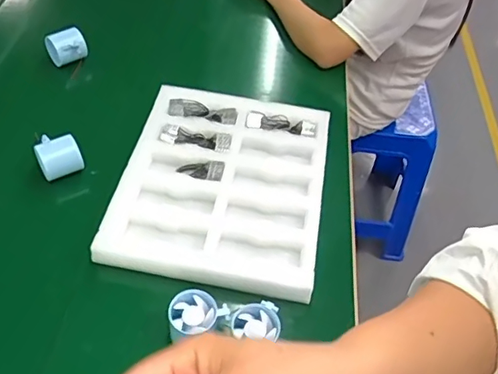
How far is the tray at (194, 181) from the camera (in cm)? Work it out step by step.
Opposite edges: (89, 246), (313, 289)
Actual size ≈ 32.3 cm
Size in the image = √((313 - 89)² + (289 - 246)²) = 228 px
Focal length ≈ 530 px
Distance = focal length × actual size / size in the image = 530 × 32.3 / 228 = 75.1 cm
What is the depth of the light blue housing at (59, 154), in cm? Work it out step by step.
Opposite edges: (43, 134), (60, 178)
Actual size ≈ 6.9 cm
Size in the image = √((60 - 43)² + (178 - 134)²) = 47 px
Distance = focal length × actual size / size in the image = 530 × 6.9 / 47 = 77.8 cm
